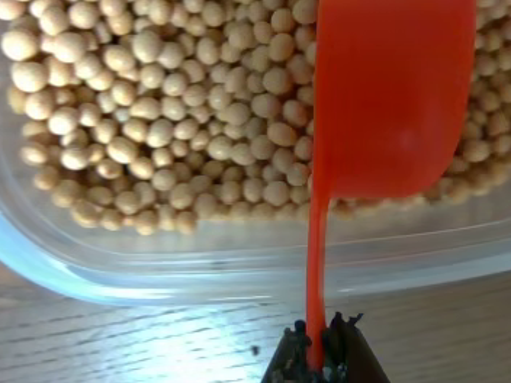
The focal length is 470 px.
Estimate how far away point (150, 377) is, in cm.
19.0
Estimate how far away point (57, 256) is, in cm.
10.3
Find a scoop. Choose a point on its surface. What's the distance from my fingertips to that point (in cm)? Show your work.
Where the fingertips would meet: at (307, 373), depth ≈ 9.5 cm
Scoop: at (395, 16), depth ≈ 8.9 cm
Forward = object depth − fingertip depth = 8.9 − 9.5 = -0.6 cm
Right of the fingertips ≈ 1.7 cm
Down from the fingertips ≈ -7.0 cm
Straight-line distance = √(forward² + right² + down²) = √((-0.6)² + 1.7² + (-7.0)²) = 7.2 cm
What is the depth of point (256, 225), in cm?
12.9
